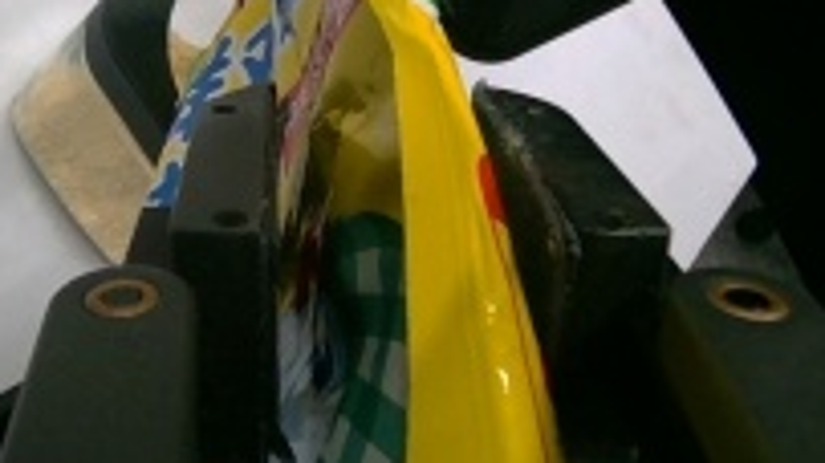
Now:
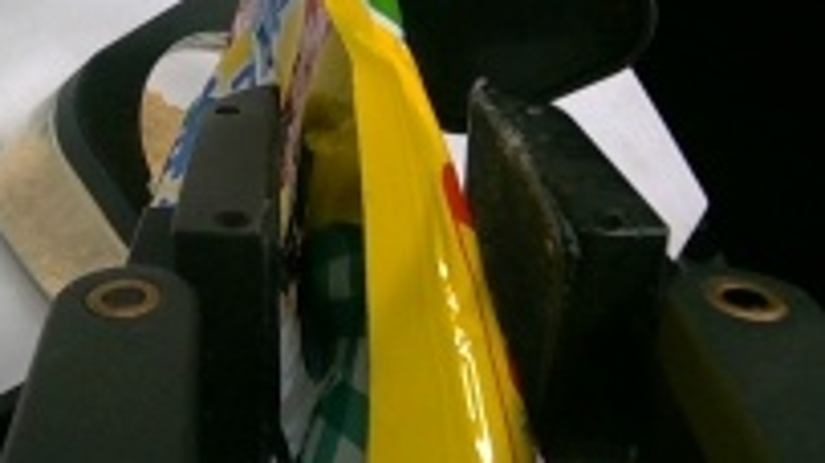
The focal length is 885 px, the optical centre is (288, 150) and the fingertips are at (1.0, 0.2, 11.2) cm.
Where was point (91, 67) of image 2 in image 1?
out of view
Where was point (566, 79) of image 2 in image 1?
[595, 3]
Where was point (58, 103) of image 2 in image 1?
[88, 30]
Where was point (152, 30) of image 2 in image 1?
out of view
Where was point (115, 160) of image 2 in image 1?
[144, 80]
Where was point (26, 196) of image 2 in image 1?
[61, 130]
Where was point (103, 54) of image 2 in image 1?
out of view
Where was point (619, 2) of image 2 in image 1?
out of view
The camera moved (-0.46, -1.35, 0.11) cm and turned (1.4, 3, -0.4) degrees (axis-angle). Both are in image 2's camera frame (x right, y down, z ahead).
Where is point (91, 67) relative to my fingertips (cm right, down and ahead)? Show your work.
In image 1: out of view, so can't triangulate
Depth by eye ≈ 20.7 cm
Right of the camera = (x - centre x) · depth / focal length = (91 - 288) · 20.7 / 885 = -4.6 cm
Down from the camera = (y - centre y) · depth / focal length = (67 - 150) · 20.7 / 885 = -1.9 cm
Offset = (right, down, depth) - fingertips = (-4.6, -1.9, 20.7) - (1.0, 0.2, 11.2) = (-5.6, -2.1, 9.5) cm
Between the fingers? no
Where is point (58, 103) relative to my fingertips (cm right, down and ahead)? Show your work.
In image 1: (88, 30)
Lens distortion: small
Without the rotation = (88, 30) rotated by (-1.4, -3, 0.4) degrees = (40, 49)
Shift in y = 49 - 103 = -54 px
Pixels from centre = 49 - 150 = -101 px
Depth = (focal length · move down - pixels from centre · move ahead) / shift = (885 · (-1.35) - (-101) · 0.11) / (-54) = (-1194.75 - (-11.11)) / (-54) = -1183.64 / (-54) = 21.9 cm
Right of the camera = (x - centre x) · depth / focal length = (58 - 288) · 21.9 / 885 = -5.7 cm
Down from the camera = (y - centre y) · depth / focal length = (103 - 150) · 21.9 / 885 = -1.2 cm
Offset = (right, down, depth) - fingertips = (-5.7, -1.2, 21.9) - (1.0, 0.2, 11.2) = (-6.7, -1.4, 10.7) cm
Between the fingers? no
